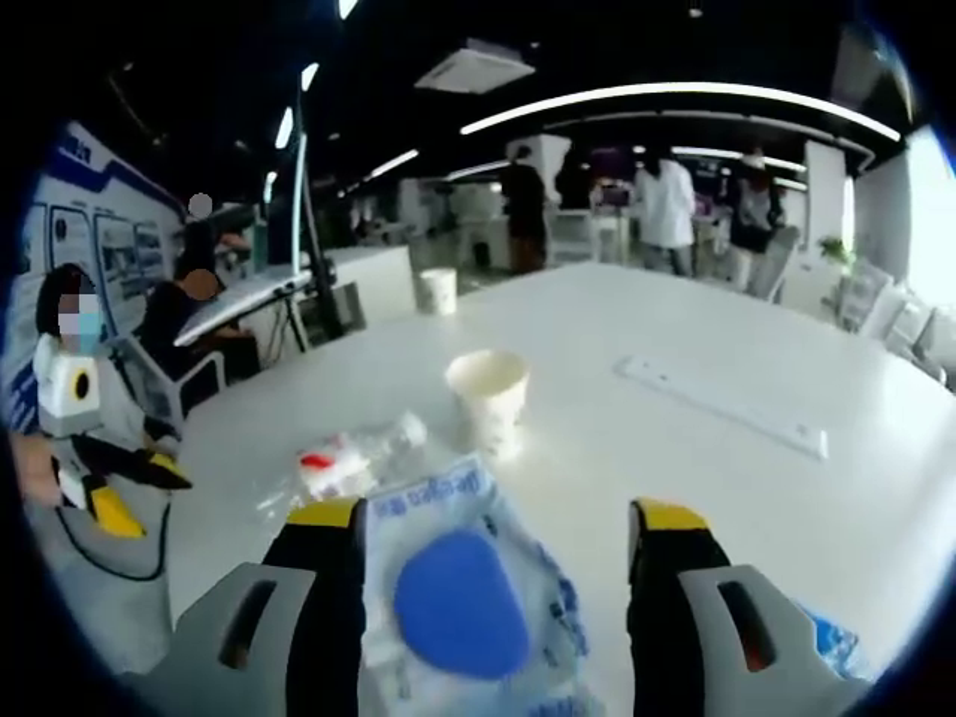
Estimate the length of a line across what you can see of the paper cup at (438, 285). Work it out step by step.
Physical span ≈ 8.7 cm
Opposite edges: (438, 269), (438, 312)
Apparent span = 312 − 269 = 43 px
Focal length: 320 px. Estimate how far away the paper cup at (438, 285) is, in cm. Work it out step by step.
Depth = focal length × physical span / apparent span = 320 × 8.7 / 43 = 64.7 cm
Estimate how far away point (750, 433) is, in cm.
24.5
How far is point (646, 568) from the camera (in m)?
0.07
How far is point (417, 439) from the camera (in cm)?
26.8
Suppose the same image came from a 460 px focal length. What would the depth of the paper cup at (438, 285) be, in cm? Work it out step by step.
Depth = focal length × physical span / apparent span = 460 × 8.7 / 43 = 93.1 cm
